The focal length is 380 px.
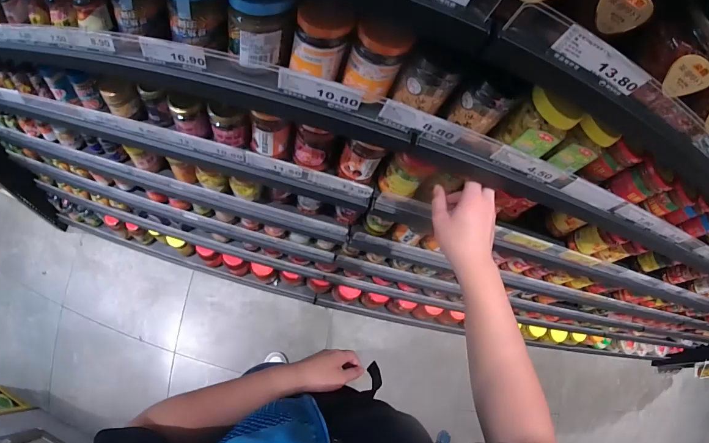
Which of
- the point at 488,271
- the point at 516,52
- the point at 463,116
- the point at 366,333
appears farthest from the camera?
the point at 366,333

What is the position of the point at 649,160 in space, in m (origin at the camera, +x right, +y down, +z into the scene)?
(0.353, -0.081, 0.347)

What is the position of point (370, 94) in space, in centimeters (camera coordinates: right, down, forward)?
(1.3, -12.9, 36.7)

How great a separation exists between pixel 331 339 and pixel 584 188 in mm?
1240

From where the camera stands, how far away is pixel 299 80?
0.364 m

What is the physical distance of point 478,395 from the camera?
1.303 ft

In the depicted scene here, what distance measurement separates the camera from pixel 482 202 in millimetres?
445

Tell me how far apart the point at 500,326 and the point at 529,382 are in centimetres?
8.1

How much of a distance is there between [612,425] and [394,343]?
1432mm

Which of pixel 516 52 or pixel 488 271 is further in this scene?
pixel 488 271

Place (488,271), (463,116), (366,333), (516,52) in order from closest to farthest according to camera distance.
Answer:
(516,52) → (463,116) → (488,271) → (366,333)

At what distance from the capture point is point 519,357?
0.395m

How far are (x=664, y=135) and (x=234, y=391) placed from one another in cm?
57.2

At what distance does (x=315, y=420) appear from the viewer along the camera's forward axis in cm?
36.2

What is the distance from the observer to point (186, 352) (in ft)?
4.242

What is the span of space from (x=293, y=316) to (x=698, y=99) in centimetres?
144.4

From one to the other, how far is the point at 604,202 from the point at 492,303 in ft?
0.695

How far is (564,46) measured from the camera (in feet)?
0.776

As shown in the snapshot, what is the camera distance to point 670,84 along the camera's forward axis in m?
0.217

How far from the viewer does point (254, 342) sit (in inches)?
53.97

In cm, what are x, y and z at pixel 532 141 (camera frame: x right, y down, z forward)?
(19.0, -8.9, 36.6)
